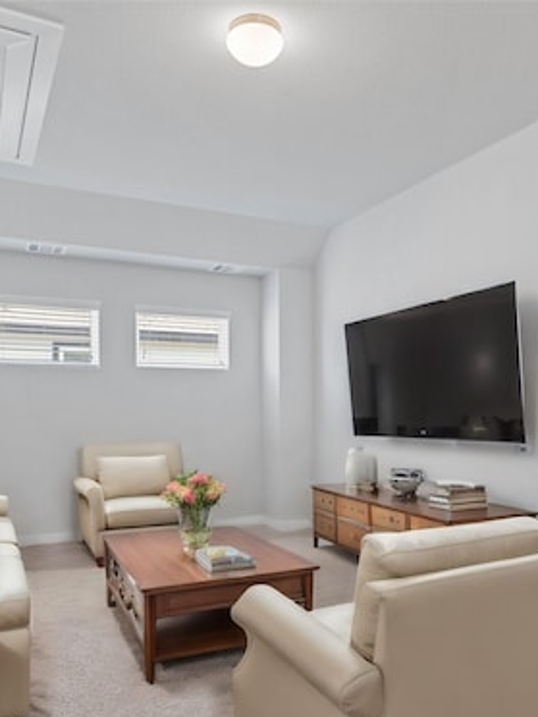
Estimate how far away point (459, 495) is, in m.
3.799
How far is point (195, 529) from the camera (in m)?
3.260
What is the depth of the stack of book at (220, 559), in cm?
301.4
